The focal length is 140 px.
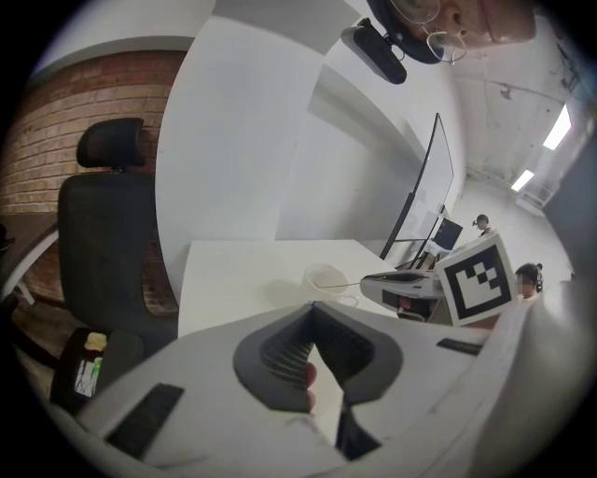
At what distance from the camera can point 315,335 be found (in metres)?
0.094

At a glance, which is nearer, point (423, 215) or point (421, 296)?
point (421, 296)

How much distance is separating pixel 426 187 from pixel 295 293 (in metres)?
1.056

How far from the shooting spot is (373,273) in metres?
0.511

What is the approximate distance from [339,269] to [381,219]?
960 mm

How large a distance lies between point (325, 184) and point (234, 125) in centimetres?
52.8

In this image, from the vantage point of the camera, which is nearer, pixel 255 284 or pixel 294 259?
pixel 255 284

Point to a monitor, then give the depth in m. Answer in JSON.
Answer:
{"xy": [421, 187], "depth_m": 0.676}

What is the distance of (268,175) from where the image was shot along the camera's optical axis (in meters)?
0.409

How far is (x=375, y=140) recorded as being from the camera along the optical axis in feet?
2.401

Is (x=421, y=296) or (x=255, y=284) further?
(x=255, y=284)

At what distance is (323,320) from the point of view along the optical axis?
0.088 meters

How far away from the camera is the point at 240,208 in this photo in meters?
0.418

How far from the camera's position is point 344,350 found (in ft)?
0.224

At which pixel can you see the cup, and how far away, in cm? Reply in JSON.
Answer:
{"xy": [326, 276], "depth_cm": 31.9}

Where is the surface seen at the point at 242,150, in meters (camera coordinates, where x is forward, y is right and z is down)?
(0.341, -0.165, -0.242)

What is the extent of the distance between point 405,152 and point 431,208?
1.860ft

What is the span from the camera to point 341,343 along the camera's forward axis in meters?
0.071

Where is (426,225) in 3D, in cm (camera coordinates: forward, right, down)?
(112.7, 124.3, -11.5)
